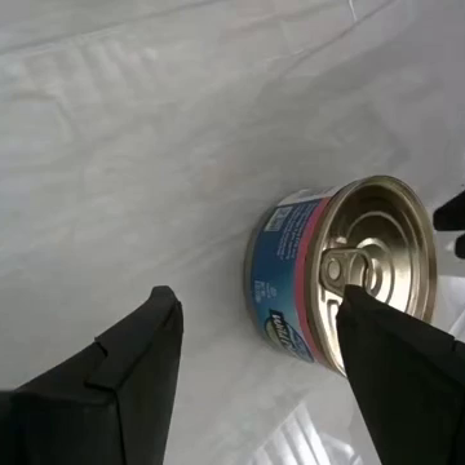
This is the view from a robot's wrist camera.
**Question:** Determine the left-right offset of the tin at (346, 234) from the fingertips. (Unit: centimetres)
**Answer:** Estimate: 3.9cm to the right.

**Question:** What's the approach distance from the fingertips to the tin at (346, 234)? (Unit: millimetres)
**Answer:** That'd be 57mm.

